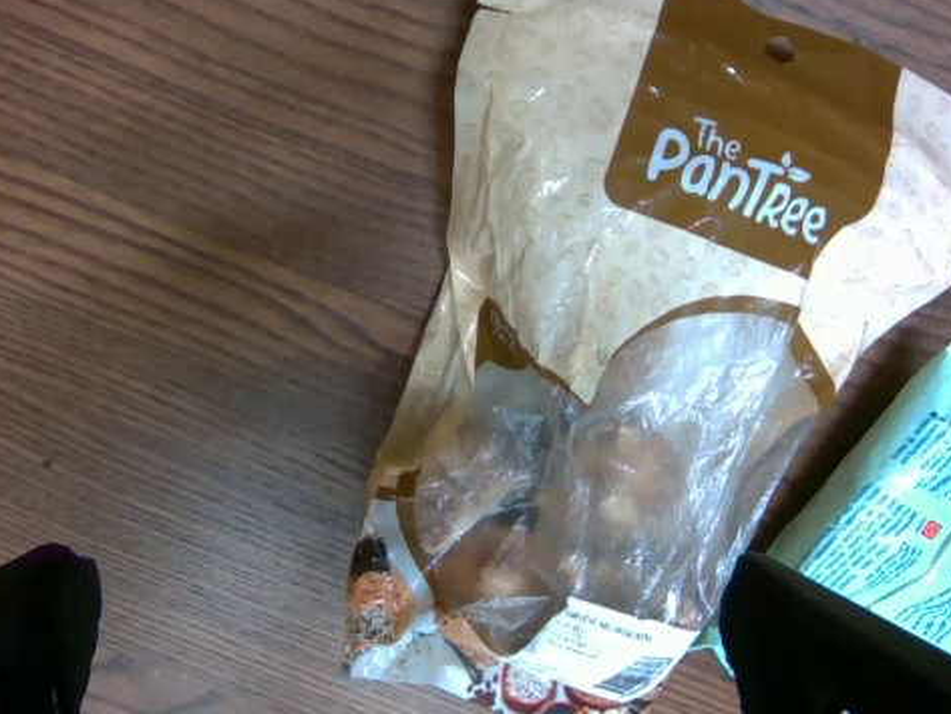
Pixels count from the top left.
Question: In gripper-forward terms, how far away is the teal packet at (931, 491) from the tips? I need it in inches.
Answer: 3.1

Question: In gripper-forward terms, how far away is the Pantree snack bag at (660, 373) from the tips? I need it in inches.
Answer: 3.3

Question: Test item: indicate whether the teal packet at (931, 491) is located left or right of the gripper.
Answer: right

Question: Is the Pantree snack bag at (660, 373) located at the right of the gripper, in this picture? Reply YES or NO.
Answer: YES

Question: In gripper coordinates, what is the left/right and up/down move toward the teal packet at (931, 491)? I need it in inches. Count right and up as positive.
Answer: 6.0, -1.7

